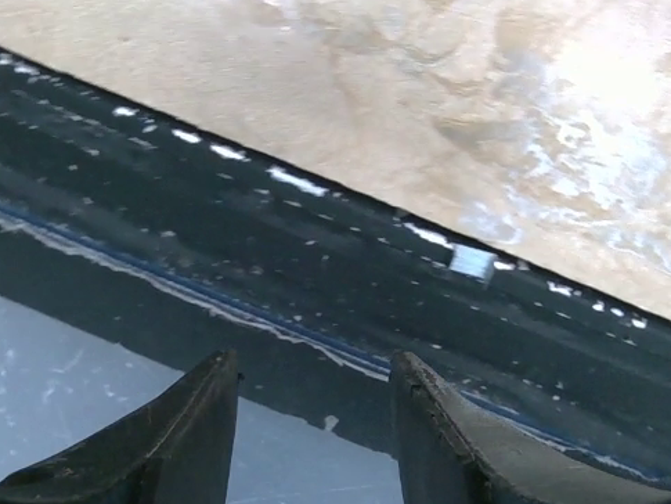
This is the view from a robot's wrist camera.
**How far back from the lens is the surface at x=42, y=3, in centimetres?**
17.4

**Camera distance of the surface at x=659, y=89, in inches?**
6.0

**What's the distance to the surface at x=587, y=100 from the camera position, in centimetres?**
15.7

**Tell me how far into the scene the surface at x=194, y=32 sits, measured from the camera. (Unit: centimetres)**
16.9

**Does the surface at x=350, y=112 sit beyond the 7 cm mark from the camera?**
yes

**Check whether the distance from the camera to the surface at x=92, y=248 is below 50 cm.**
yes

